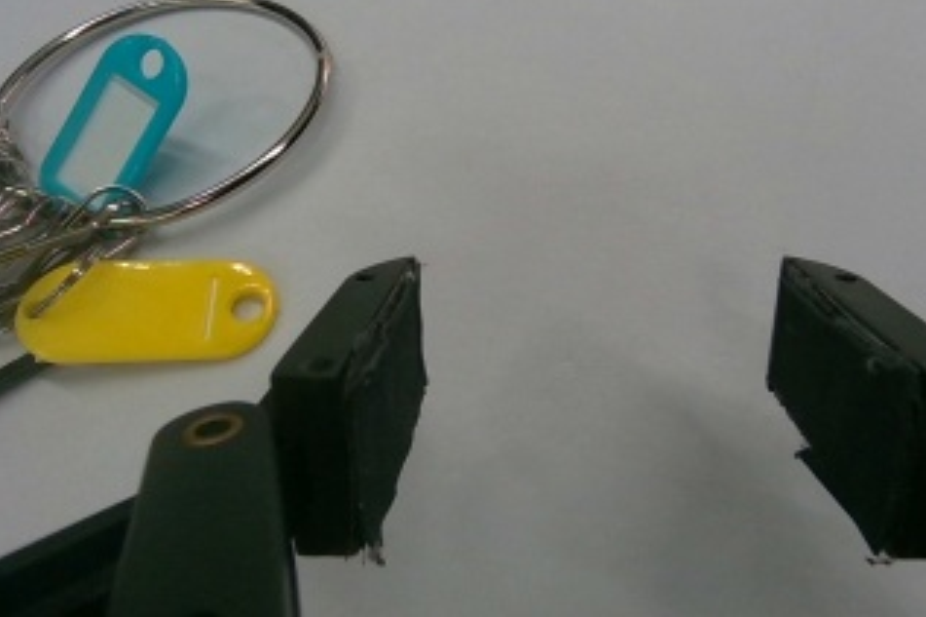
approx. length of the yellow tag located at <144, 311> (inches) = 2
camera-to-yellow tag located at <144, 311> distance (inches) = 5
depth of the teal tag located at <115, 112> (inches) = 6
